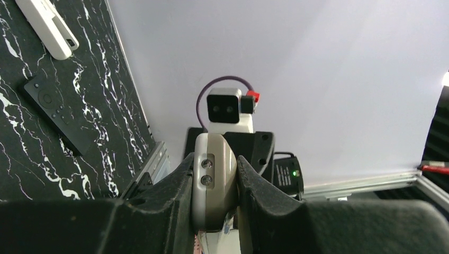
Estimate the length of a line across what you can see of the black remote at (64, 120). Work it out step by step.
Physical size ≈ 15.0 cm
Endpoints: (30, 80), (88, 147)
Size in pixels = sqrt((88 - 30)^2 + (147 - 80)^2) = 89 px
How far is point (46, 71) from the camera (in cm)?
38.1
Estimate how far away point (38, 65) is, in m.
0.37
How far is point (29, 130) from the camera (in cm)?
33.3
